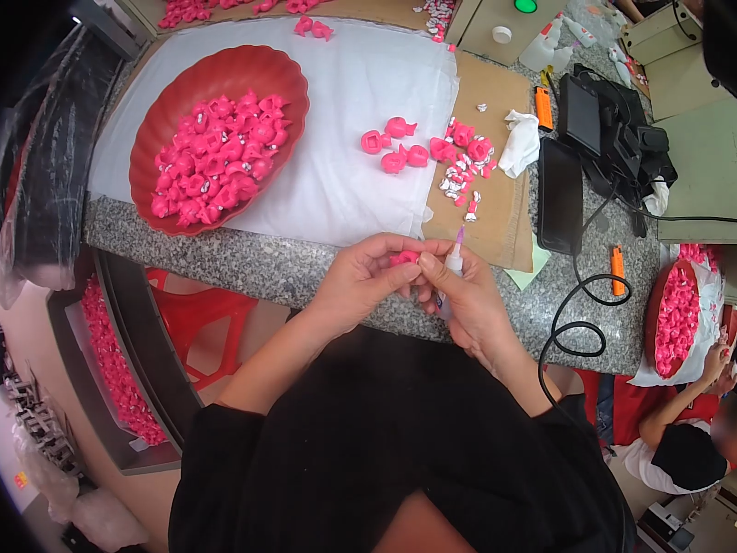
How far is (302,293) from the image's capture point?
31.7 centimetres

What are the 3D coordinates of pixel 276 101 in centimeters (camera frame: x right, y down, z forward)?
(-11.1, -20.6, 27.3)

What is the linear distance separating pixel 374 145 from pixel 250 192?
0.140 metres

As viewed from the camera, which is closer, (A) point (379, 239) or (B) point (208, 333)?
(A) point (379, 239)

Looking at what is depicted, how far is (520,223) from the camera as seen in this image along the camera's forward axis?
0.316 meters

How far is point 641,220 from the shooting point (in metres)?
0.301

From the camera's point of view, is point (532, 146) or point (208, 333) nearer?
point (532, 146)

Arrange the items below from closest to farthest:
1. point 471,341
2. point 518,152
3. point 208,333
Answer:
1. point 471,341
2. point 518,152
3. point 208,333

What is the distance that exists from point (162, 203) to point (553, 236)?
1.613 ft

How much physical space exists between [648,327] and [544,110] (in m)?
0.423

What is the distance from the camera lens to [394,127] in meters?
0.281

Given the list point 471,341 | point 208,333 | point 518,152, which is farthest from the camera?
point 208,333

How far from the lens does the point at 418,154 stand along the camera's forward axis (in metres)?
0.279

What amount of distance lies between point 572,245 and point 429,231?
21.0 cm

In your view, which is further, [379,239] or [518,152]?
[518,152]

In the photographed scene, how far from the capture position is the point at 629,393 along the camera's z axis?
1.551ft

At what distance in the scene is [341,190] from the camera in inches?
11.68

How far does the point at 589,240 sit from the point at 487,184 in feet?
0.628

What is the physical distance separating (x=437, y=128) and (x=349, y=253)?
18.5 cm

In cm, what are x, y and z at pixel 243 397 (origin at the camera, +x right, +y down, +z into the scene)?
(-14.3, 13.1, 27.2)

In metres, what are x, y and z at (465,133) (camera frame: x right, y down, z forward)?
(0.107, -0.167, 0.282)

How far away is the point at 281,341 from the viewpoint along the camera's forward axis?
271 mm

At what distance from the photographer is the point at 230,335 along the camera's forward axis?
0.909m
